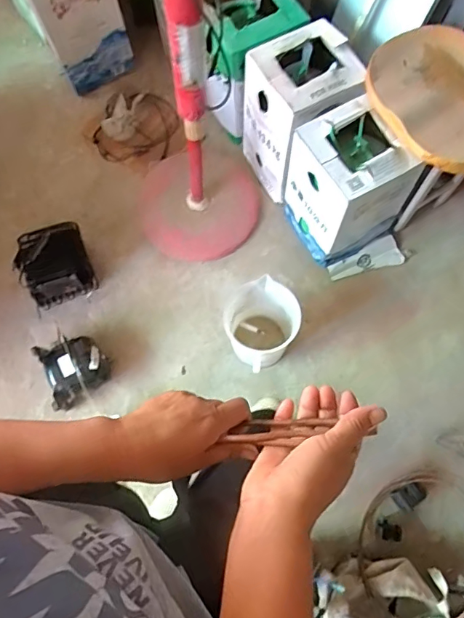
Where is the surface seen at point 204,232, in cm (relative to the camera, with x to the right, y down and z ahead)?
(-8.8, -24.9, 153.2)

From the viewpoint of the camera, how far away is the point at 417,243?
1485mm

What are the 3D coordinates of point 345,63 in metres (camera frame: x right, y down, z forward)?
(0.292, -0.630, 1.213)

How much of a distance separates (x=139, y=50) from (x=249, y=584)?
5.909 feet

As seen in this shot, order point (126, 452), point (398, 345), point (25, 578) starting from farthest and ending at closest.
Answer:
point (398, 345) → point (126, 452) → point (25, 578)

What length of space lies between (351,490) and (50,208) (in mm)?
1304

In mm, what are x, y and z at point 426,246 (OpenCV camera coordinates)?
(610, -195, 1482)

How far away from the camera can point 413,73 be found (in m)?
1.180

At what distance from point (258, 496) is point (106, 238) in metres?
1.337

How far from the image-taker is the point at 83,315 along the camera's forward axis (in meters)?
1.482

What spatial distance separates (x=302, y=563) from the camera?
0.322 metres

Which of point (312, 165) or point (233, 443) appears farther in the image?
point (312, 165)

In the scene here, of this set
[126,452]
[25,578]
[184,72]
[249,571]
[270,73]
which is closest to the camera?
[25,578]

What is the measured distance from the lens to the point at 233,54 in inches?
50.71

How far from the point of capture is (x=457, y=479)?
46.64 inches

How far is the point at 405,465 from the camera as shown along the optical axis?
1280 mm

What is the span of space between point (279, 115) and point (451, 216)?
0.654 metres

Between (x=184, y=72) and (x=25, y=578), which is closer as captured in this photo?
(x=25, y=578)

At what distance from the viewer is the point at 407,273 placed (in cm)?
146.9

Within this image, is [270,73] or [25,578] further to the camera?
[270,73]

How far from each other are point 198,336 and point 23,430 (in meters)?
1.072

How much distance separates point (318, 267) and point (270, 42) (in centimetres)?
64.2

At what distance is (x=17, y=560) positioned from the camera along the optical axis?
23.8 centimetres
